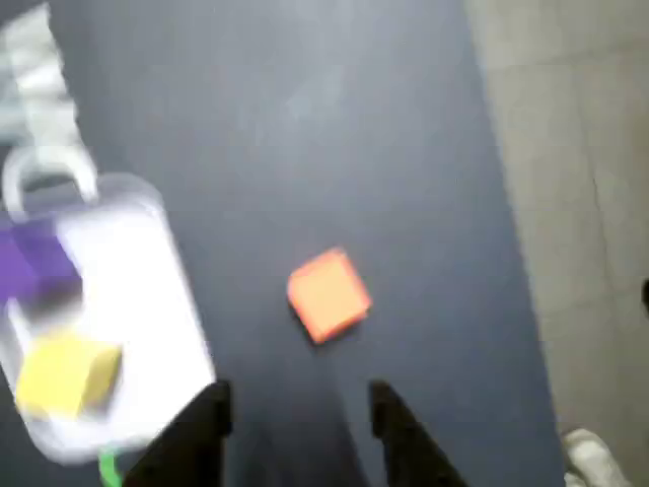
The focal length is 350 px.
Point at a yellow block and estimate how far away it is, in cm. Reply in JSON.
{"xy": [68, 370], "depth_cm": 12.6}
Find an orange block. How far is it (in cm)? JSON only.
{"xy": [330, 298], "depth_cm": 13.1}
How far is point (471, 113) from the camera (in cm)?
14.1
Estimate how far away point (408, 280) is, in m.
0.151
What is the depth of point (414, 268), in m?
0.150
